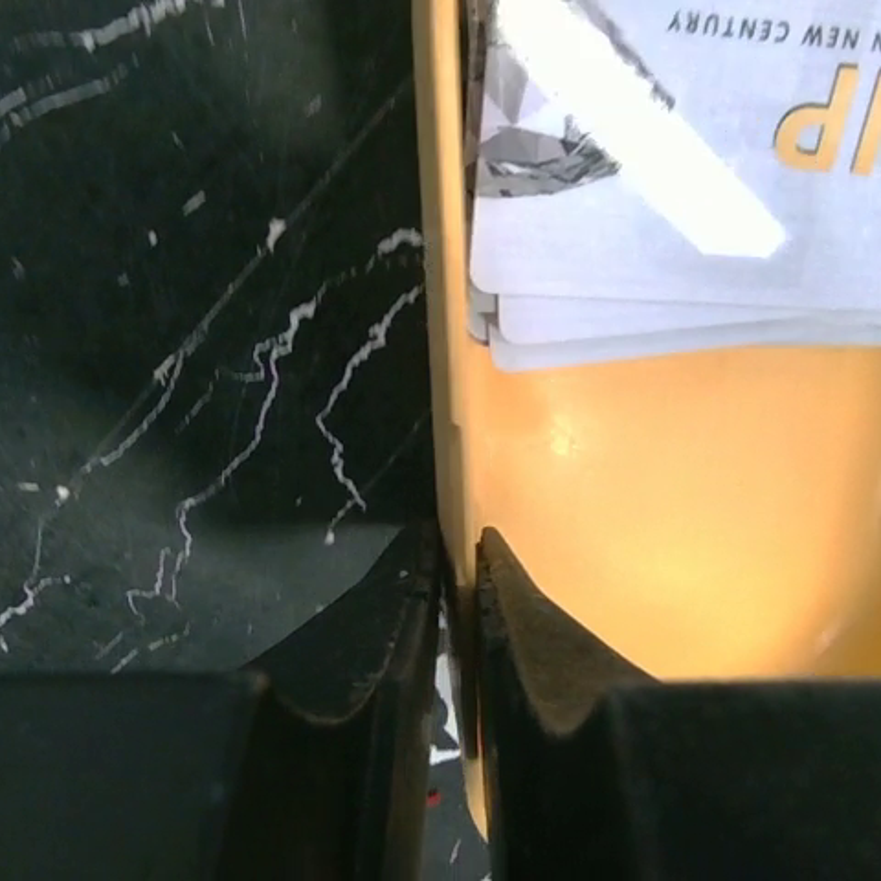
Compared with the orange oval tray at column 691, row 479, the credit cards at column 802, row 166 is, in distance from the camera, closer.
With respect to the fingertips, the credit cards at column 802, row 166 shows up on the right side of the frame.
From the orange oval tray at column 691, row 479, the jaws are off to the left as seen in the photo.
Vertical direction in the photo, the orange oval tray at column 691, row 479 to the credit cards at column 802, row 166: up.
